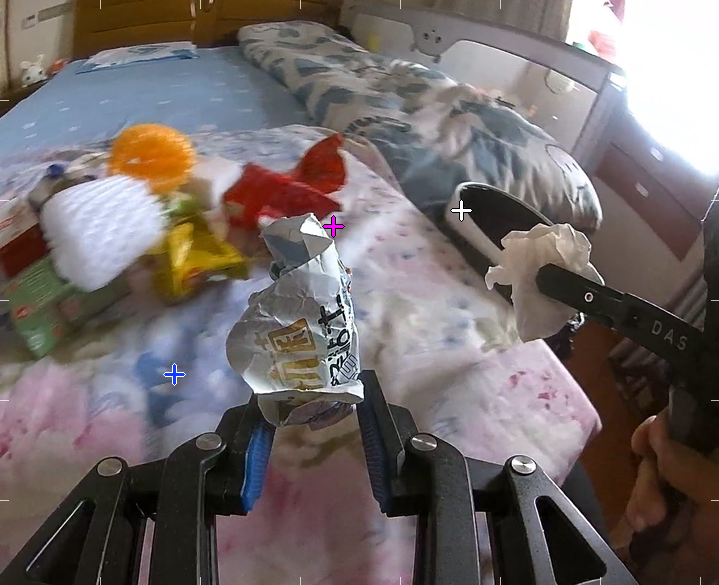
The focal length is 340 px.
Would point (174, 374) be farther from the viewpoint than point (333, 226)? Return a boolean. False
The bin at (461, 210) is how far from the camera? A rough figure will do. 13 in
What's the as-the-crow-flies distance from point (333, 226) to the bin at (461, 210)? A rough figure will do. 5 in
